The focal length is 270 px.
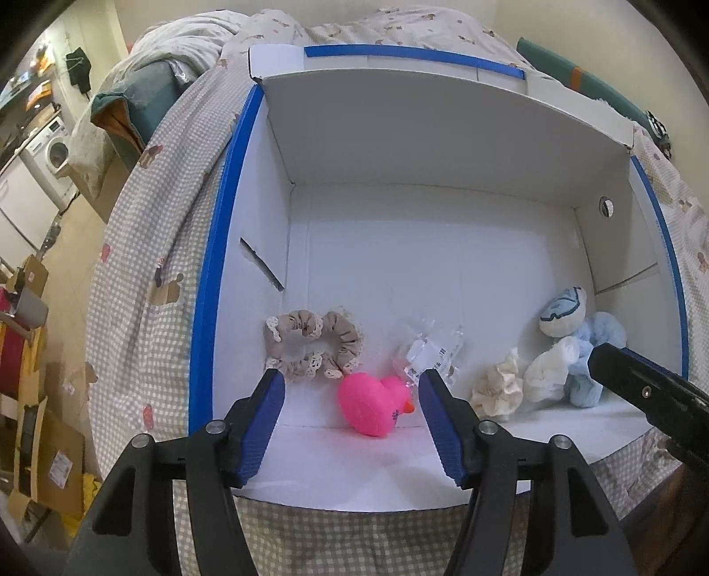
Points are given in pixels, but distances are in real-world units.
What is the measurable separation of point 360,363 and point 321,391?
36mm

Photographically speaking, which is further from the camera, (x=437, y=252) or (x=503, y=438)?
(x=437, y=252)

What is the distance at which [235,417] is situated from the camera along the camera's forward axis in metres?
0.082

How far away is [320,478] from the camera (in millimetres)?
98

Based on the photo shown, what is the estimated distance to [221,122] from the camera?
319mm

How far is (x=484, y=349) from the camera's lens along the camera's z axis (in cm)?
20.2

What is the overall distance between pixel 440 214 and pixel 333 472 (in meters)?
0.222

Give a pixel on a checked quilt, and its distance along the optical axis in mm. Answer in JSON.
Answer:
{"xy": [146, 275], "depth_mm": 236}

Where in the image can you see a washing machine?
(53, 149)

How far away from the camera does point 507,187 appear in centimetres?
22.9

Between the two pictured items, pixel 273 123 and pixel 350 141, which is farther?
pixel 350 141

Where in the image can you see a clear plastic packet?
(427, 352)

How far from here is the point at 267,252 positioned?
0.575 ft

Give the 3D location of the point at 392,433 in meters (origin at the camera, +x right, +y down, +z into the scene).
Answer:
(0.028, 0.091, 0.172)

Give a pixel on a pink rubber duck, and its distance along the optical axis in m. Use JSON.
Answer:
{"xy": [375, 406], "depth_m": 0.160}

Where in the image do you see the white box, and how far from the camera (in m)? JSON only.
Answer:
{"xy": [399, 247], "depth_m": 0.227}

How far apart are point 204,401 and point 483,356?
19.8 centimetres

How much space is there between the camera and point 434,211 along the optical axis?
0.235 meters

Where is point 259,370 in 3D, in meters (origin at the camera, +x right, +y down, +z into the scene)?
(-0.057, 0.043, 0.159)

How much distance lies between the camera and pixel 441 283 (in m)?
0.218

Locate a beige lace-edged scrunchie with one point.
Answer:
(313, 342)
